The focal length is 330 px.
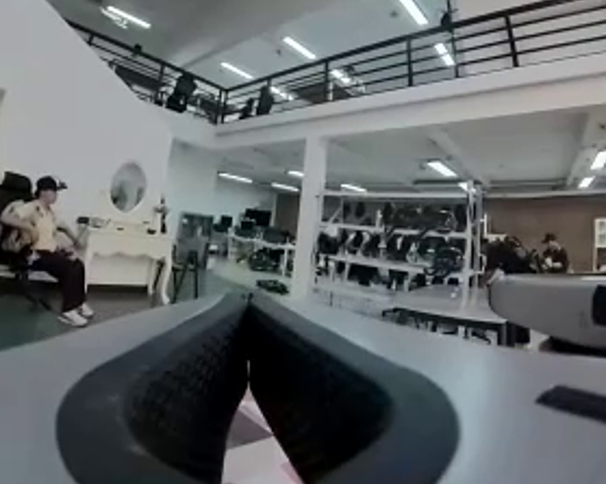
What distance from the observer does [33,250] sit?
2163 mm

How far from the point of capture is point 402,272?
13.809 ft

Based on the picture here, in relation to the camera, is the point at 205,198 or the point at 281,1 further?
the point at 205,198

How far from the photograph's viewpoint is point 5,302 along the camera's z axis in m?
2.130

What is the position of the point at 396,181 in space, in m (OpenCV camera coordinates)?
(2.145, -1.307, 7.511)

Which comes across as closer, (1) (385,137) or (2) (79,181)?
(2) (79,181)

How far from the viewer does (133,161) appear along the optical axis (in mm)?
3220

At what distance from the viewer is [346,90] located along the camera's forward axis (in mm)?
4568

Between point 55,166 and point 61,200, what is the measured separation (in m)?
0.349

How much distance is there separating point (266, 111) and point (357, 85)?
180.3cm

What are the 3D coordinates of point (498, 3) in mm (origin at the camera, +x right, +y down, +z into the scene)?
(2548, -2658, 3125)

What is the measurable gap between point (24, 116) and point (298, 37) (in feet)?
18.553

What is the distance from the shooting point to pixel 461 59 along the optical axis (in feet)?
11.841

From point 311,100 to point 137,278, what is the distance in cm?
373.0

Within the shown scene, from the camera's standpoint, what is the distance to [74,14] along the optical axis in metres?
5.359

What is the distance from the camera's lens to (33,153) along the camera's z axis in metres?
2.363

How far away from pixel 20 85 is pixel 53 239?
1.500m

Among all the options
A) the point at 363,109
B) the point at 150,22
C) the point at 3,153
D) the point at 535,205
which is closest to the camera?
the point at 3,153

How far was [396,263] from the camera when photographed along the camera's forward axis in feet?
13.063

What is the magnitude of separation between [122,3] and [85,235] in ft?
20.013

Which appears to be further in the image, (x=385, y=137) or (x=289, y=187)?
(x=289, y=187)

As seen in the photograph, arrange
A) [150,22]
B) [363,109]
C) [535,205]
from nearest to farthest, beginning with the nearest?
[363,109], [150,22], [535,205]

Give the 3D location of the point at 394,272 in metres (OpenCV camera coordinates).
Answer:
(1.132, 0.399, 4.297)
